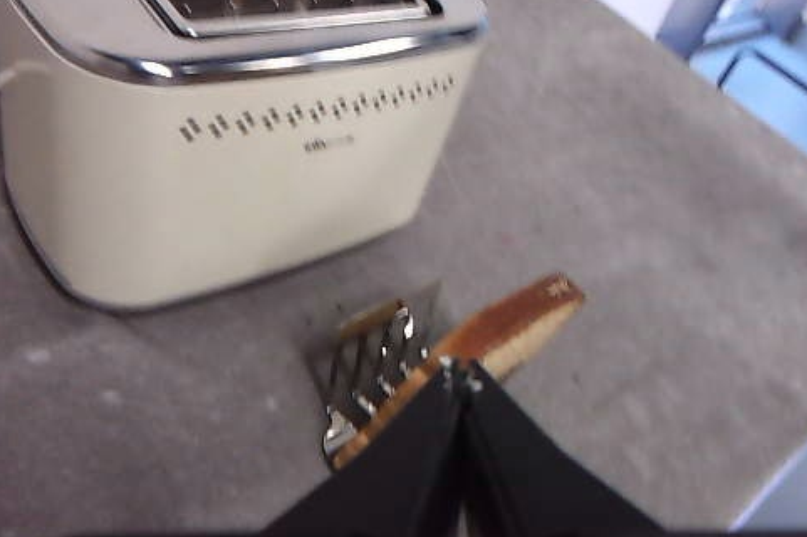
Input: vertical gripper-frame offset to the toaster in cm?
Output: up: 1.3 centimeters
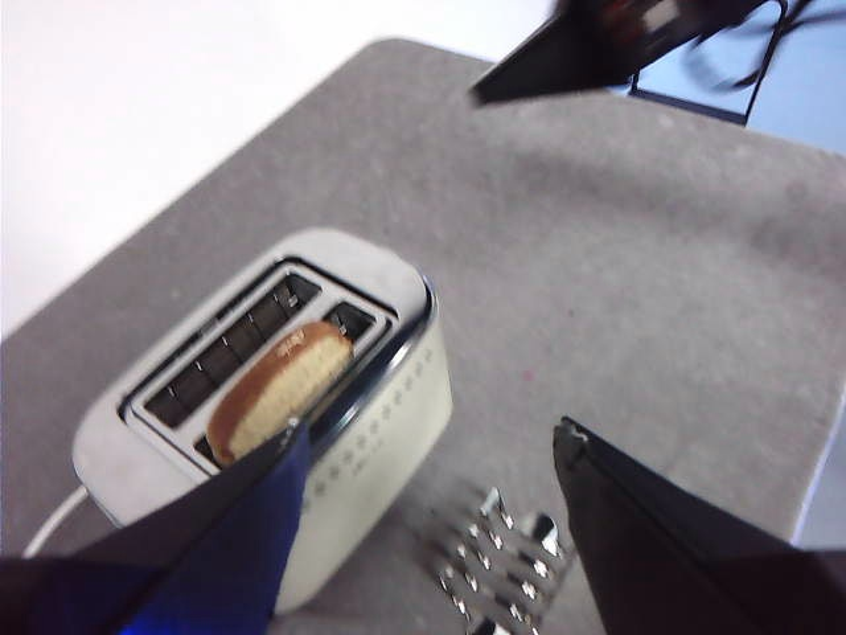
Input: vertical gripper-frame offset to the toaster?
A) up: 14.2 centimeters
B) down: 14.2 centimeters
Output: B
